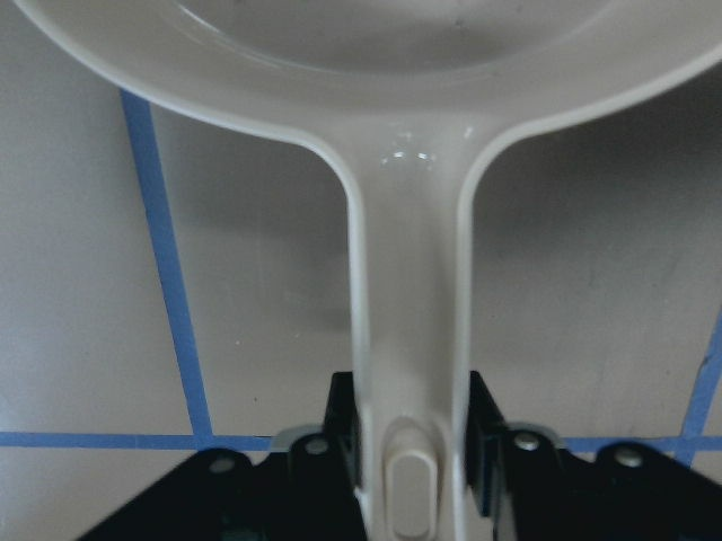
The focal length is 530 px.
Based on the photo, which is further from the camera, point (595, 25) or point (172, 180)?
point (172, 180)

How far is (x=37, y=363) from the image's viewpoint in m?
0.243

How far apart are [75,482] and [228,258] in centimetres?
16.5

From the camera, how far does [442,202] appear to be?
0.150 meters

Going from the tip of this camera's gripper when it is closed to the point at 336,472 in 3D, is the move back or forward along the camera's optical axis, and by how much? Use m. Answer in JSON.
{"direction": "back", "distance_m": 0.058}

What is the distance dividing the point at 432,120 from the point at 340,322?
4.21 inches

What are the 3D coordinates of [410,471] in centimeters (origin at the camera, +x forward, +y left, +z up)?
(15.1, -1.1, -5.8)

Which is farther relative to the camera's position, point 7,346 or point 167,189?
point 7,346

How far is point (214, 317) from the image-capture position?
9.05 inches

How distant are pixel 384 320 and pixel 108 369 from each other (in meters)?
0.155

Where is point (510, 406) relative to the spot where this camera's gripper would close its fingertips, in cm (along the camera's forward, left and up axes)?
(8.9, -5.5, -2.6)

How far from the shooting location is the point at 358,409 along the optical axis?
14.6 centimetres

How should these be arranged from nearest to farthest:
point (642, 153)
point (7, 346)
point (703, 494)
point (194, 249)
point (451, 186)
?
point (703, 494) < point (451, 186) < point (642, 153) < point (194, 249) < point (7, 346)

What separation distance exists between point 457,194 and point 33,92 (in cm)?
15.9

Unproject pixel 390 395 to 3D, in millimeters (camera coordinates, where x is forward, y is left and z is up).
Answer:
(158, -6, -38)

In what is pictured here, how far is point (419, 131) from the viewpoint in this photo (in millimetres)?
152

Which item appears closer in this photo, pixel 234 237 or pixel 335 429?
pixel 335 429

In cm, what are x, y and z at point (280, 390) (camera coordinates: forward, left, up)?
(24.7, 4.2, -5.7)

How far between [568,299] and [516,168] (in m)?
0.063

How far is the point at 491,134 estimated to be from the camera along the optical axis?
5.35 inches

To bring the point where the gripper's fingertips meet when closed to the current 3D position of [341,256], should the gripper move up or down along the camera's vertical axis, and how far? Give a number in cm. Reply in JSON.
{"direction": "up", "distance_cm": 4.4}

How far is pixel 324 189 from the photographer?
0.203m

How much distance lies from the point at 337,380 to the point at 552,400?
0.460ft

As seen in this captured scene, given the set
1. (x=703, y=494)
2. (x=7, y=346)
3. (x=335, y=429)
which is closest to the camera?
(x=703, y=494)

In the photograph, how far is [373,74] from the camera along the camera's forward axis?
18.0 centimetres

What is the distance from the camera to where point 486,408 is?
0.130 metres

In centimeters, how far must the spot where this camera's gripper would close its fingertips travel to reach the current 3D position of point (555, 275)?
9.4
